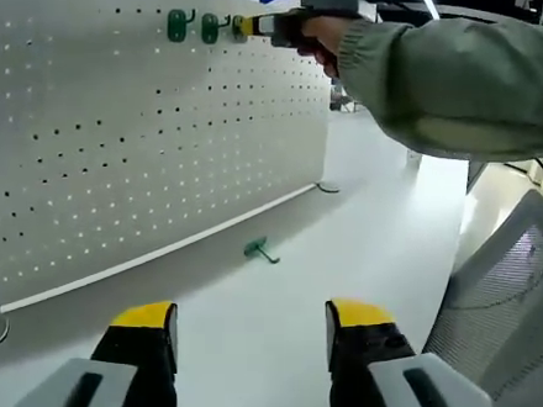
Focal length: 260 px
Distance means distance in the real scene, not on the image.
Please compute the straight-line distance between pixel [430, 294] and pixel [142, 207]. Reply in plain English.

Measured point to point, pixel [430, 294] and pixel [142, 207] are 41.1 cm apart.

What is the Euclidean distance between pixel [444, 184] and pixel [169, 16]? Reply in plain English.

The straight-line distance between pixel [444, 184] and pixel [169, 16] is 80.4 cm.

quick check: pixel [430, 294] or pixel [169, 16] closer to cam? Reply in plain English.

In the depth comparison of pixel [430, 294] and pixel [169, 16], the closer one is pixel [169, 16].

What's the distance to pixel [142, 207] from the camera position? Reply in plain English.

From the viewpoint of this photo, pixel [142, 207] is 31.4 cm away.

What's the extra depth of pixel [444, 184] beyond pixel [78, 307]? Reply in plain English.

In this image, pixel [444, 184] is behind pixel [78, 307] by roughly 43.2 cm.

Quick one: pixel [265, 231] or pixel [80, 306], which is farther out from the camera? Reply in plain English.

Of pixel [80, 306] and pixel [265, 231], the one with the larger depth is pixel [265, 231].

